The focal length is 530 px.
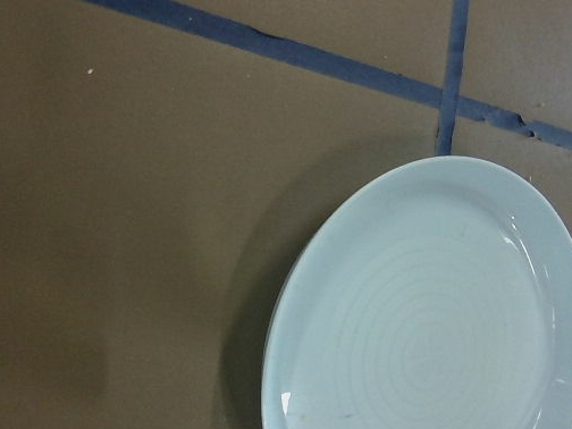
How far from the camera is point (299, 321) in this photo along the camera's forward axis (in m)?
0.214

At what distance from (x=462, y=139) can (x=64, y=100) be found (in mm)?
177

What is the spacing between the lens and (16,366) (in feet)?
0.574

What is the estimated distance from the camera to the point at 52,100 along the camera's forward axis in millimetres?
179

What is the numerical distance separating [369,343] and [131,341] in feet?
0.335

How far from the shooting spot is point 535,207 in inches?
10.04

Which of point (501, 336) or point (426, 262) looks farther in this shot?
point (501, 336)

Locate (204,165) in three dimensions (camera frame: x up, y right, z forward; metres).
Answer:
(0.019, -0.031, 0.201)

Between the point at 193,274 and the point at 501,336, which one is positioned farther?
the point at 501,336

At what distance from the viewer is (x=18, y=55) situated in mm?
174

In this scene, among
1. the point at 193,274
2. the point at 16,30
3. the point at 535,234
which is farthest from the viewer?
the point at 535,234

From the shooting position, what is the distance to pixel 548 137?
11.12 inches

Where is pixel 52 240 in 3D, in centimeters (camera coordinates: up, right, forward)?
(-0.9, -7.8, 17.9)

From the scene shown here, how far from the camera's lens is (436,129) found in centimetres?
24.9

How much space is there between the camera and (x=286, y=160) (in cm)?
21.6

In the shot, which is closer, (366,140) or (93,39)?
(93,39)

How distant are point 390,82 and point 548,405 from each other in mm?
189

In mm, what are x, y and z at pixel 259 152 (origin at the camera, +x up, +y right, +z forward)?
(25, -11, 211)

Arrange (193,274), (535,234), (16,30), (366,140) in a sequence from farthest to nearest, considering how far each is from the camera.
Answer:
(535,234), (366,140), (193,274), (16,30)

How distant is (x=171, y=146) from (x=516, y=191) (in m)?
0.162

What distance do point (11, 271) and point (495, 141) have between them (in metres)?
0.223

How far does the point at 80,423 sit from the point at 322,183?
5.08 inches

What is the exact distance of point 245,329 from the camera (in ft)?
0.686
